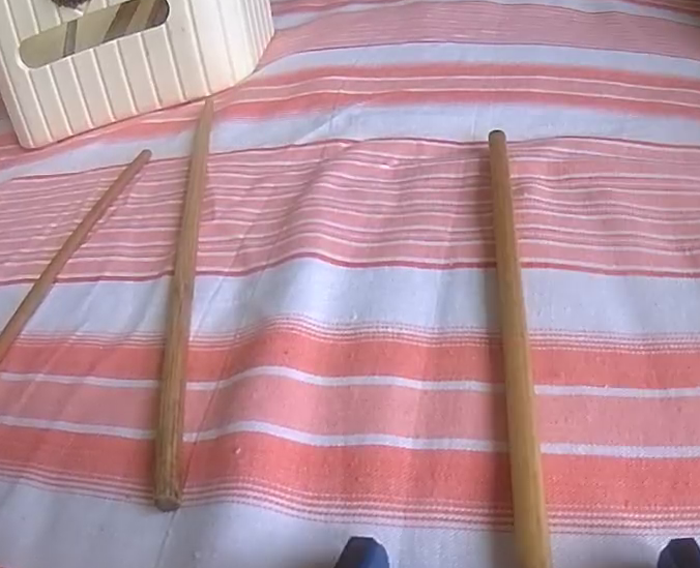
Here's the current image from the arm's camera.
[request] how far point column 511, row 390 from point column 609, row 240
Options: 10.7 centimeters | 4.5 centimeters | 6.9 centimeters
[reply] 6.9 centimeters
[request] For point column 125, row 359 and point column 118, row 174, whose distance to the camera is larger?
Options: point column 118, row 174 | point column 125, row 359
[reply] point column 118, row 174
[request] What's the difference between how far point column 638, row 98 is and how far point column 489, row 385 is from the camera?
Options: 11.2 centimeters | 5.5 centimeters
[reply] 11.2 centimeters
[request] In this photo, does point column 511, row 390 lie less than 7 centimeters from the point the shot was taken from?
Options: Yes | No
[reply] No
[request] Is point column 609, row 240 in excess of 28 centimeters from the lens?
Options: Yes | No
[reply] No
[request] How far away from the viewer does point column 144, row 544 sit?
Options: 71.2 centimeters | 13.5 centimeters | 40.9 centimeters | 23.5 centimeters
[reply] 13.5 centimeters
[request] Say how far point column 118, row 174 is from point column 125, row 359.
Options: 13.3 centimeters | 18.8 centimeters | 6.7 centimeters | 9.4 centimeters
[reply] 13.3 centimeters
